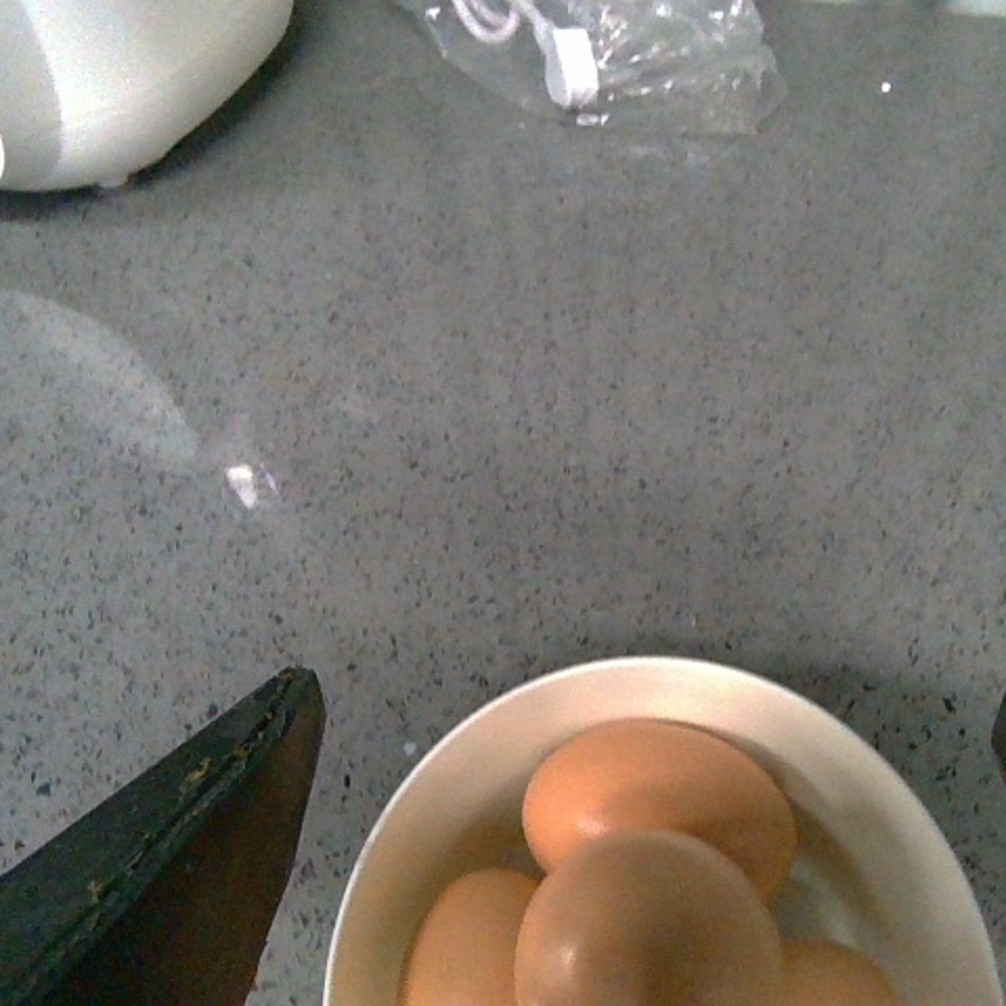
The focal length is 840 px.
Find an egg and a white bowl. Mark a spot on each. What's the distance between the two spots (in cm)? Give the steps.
Egg: at (629, 774), depth ≈ 16.6 cm
White bowl: at (877, 885), depth ≈ 16.4 cm
Gap in the image plane ≈ 5.3 cm
Depth gap = 16.6 - 16.4 = 0.2 cm
Total distance = √(gap in the image plane² + depth gap²) = √(5.3² + 0.2²) = 5.3 cm
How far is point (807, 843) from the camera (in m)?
0.174
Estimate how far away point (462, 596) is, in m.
0.242
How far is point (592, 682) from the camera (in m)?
0.176
